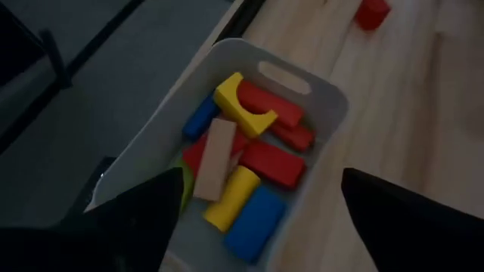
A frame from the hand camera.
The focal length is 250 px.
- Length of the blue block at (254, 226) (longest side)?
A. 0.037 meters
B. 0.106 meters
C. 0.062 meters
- C.
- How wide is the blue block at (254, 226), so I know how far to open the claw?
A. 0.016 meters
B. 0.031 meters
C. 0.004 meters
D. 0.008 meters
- B.
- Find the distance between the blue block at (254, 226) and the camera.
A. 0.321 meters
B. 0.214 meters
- B.
